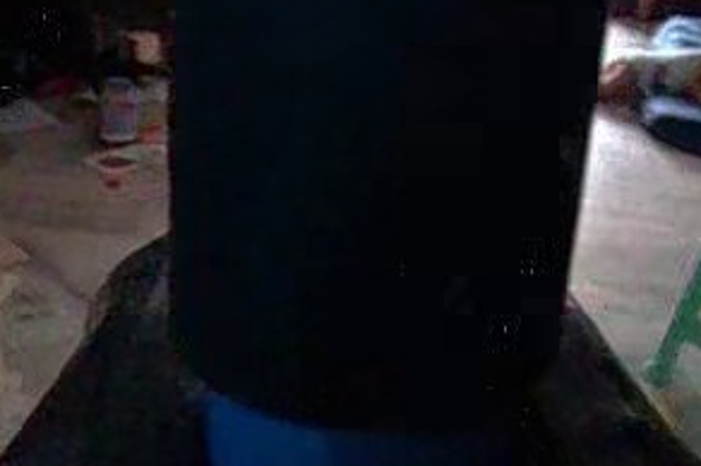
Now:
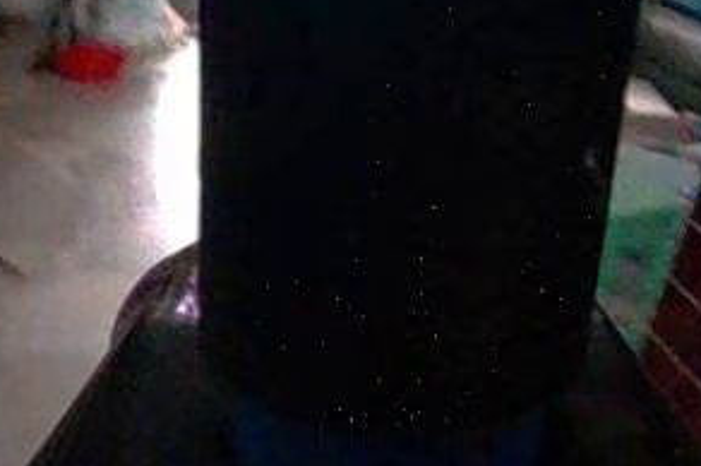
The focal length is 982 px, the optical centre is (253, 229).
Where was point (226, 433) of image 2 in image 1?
on the gripper
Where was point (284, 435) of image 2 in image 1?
on the gripper
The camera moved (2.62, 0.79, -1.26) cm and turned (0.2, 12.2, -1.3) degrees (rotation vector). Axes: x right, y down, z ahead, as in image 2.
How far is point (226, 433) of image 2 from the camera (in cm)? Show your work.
Match in image 1: it moves with the camera, so can't triangulate
Depth by eye ≈ 6.4 cm
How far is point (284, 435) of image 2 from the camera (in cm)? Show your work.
Match in image 1: it moves with the camera, so can't triangulate
Depth by eye ≈ 6.1 cm
